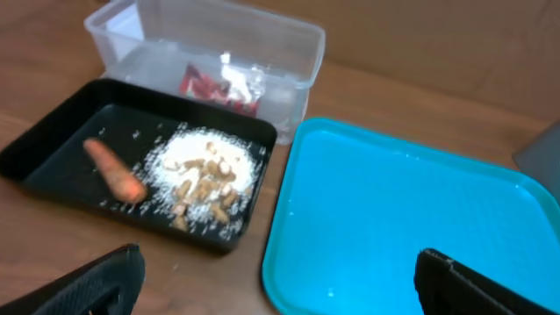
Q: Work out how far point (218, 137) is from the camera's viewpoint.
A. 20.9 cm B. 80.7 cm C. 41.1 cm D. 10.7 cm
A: C.
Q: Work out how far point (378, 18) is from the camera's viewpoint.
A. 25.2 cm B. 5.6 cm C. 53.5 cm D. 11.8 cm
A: C.
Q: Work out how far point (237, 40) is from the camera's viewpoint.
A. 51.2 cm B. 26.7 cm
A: A.
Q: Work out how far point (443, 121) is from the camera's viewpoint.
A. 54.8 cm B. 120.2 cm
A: A.
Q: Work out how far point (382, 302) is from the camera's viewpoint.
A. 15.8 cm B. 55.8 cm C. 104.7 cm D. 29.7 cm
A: D.
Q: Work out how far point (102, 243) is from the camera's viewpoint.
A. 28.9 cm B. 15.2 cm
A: A.
